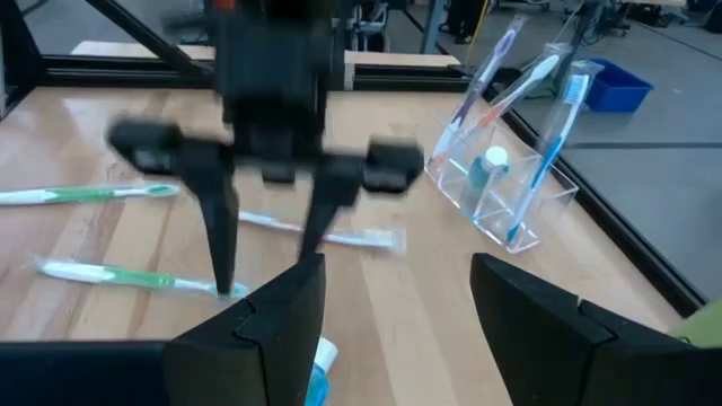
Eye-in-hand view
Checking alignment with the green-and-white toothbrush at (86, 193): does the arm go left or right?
Left
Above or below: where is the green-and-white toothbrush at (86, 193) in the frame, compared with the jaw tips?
Above
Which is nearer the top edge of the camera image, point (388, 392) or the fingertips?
The fingertips
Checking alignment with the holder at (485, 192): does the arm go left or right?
Right
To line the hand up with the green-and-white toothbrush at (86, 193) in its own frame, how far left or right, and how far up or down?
Left by 11.8 inches, then down by 2.6 inches
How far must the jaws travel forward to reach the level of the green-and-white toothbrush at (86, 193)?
10.3 inches
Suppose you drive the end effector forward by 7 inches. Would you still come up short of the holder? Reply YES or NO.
YES
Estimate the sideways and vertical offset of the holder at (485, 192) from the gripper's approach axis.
Right by 5.2 inches, then down by 3.1 inches
